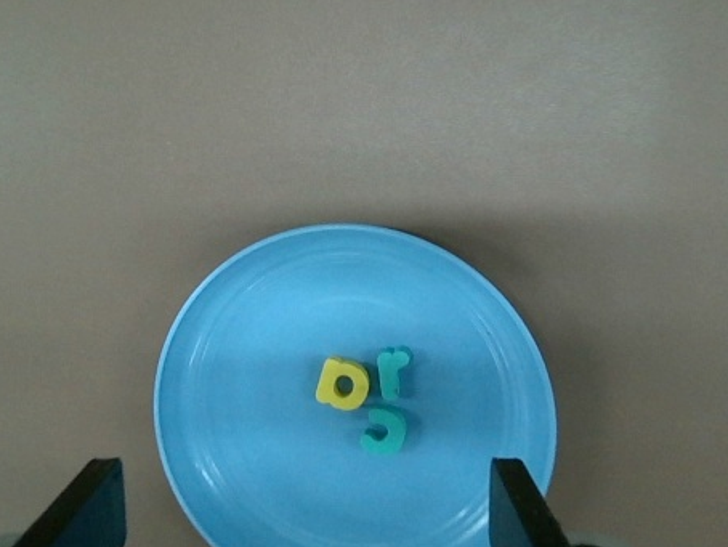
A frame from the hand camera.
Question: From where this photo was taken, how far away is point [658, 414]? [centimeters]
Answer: 31

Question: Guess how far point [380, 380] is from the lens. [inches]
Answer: 12

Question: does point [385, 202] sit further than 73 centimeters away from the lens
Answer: no

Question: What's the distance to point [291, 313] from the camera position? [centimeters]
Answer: 32

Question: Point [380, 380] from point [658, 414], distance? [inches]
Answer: 5

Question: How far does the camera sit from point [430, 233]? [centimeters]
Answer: 31

